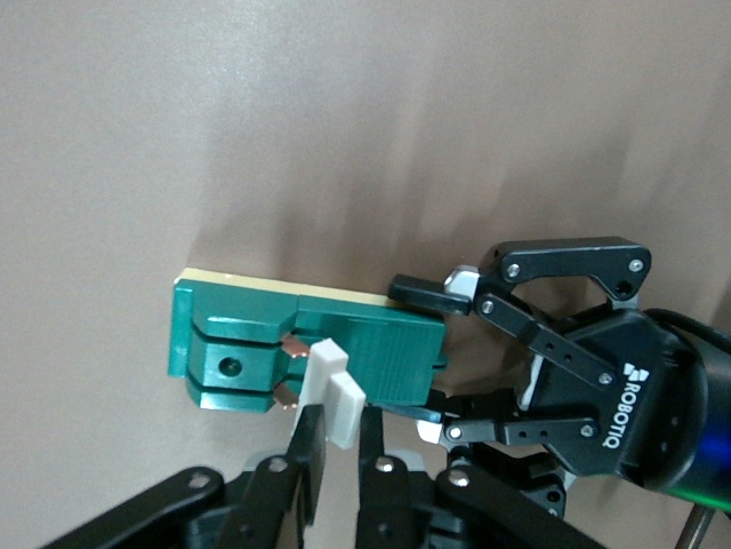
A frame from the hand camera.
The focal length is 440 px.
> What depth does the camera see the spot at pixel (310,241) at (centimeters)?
approx. 21.0 cm
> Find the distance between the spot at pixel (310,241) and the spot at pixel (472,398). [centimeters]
approx. 11.4 cm
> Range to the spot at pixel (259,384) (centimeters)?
approx. 17.4 cm
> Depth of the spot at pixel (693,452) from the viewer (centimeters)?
approx. 17.2 cm
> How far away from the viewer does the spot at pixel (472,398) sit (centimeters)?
approx. 22.6 cm
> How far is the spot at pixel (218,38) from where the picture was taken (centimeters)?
approx. 18.0 cm
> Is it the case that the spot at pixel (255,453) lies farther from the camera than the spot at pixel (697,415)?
yep
